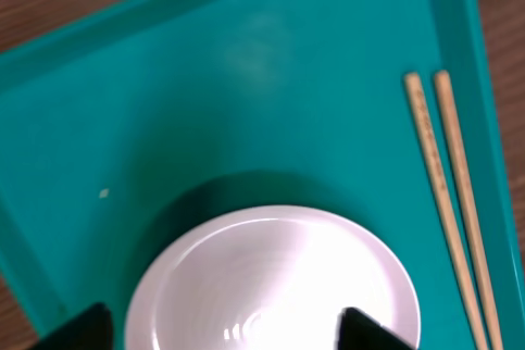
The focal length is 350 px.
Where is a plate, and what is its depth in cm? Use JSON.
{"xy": [246, 289], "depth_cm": 23.4}
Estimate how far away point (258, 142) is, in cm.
21.1
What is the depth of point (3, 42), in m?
0.196
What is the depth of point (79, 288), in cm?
23.4
